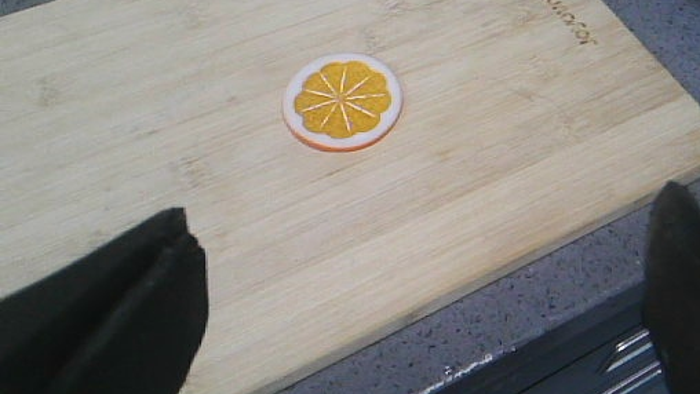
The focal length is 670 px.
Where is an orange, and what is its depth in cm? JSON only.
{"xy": [341, 105], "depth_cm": 32.7}
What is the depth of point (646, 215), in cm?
31.0
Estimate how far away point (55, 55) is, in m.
0.341
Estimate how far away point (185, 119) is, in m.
0.322
